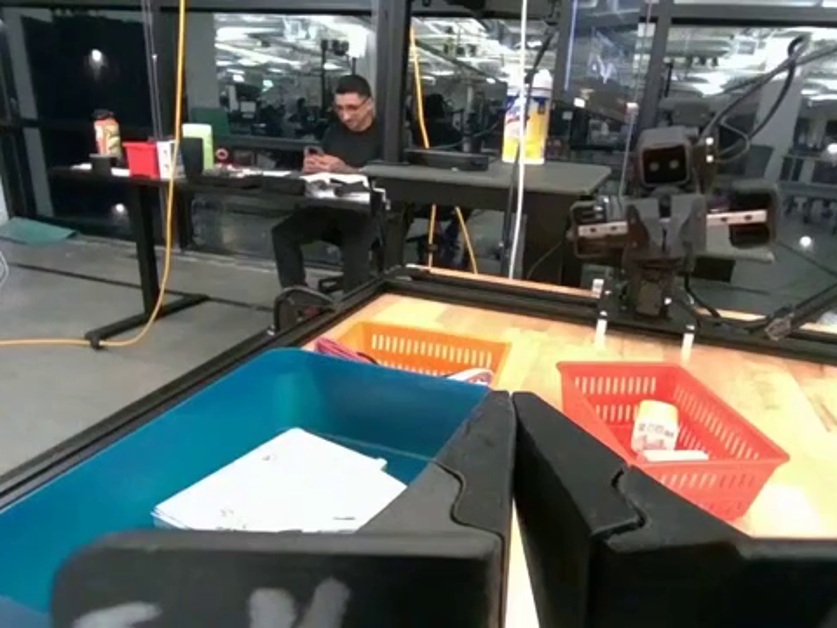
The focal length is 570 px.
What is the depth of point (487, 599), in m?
0.037
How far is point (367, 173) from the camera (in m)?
1.204
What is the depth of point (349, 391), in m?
0.438
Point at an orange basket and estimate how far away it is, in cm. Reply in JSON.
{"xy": [719, 482], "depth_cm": 36.3}
